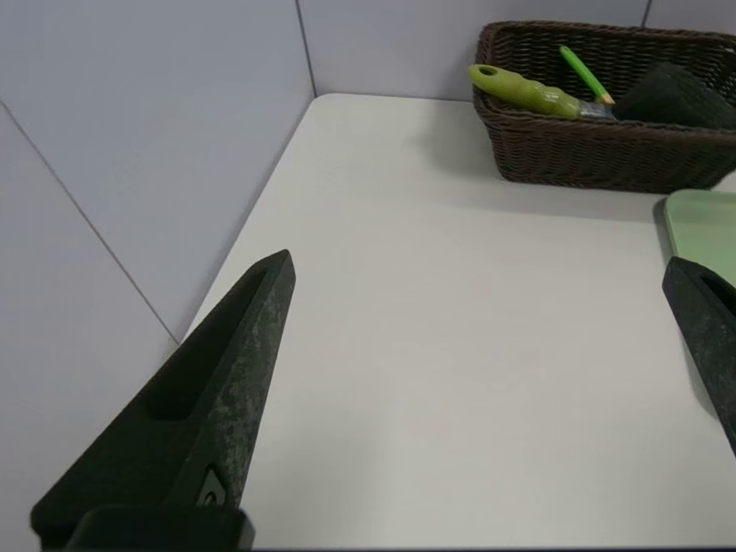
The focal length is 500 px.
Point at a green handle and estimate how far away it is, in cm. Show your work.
Pixel: (538, 98)
Endpoints: (468, 72), (579, 112)
Apparent size = sqrt((579 - 468)**2 + (112 - 72)**2) = 118 px
Real size ~ 11.4 cm
Distance = focal length * real size / apparent size = 500 * 11.4 / 118 = 48.3 cm
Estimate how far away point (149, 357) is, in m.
0.387
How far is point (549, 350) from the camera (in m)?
0.408
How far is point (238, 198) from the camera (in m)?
0.499
